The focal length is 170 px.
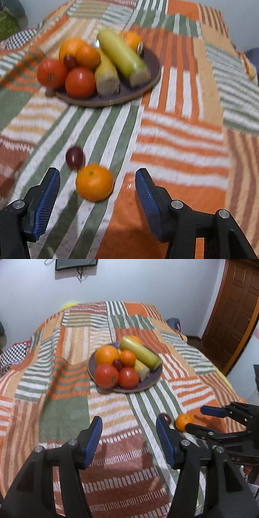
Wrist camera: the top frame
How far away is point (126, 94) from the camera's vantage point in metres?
0.224

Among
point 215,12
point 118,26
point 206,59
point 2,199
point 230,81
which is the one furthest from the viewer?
point 215,12

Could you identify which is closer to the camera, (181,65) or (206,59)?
(181,65)

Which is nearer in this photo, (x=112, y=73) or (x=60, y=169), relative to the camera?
(x=60, y=169)

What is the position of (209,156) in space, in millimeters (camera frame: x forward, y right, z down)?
(173, 93, 29)

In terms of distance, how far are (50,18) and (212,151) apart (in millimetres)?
621

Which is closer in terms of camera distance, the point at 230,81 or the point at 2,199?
the point at 2,199

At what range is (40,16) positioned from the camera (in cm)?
112.1

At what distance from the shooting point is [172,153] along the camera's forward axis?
0.175 meters

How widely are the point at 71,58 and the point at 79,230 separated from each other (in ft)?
0.715

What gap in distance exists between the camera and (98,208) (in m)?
0.137

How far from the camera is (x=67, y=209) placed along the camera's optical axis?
133 mm

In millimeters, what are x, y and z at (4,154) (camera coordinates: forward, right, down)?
(169, -158, 33)

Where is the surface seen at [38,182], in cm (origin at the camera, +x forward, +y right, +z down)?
(14.6, -9.1, 5.6)

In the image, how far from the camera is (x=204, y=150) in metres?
0.179

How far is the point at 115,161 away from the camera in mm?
171

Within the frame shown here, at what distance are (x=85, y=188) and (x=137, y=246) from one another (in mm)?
68

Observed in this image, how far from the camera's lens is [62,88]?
0.236m

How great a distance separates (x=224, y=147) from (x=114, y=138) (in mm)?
138

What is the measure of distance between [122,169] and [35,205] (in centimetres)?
10.4

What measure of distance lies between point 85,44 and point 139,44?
92mm

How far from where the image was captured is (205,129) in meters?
0.205

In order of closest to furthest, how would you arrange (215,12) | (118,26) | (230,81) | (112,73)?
(112,73)
(230,81)
(118,26)
(215,12)
